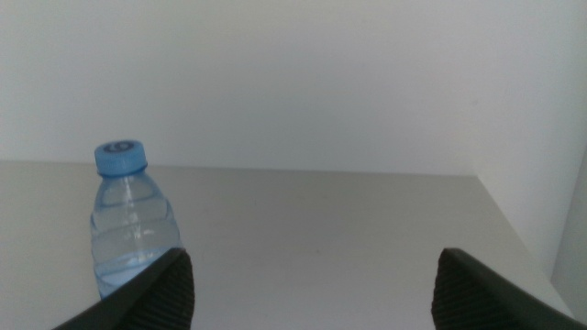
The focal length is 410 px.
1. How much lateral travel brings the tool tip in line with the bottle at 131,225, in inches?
4.8 in to the left
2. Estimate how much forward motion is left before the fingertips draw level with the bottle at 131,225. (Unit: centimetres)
Approximately 16.1 cm
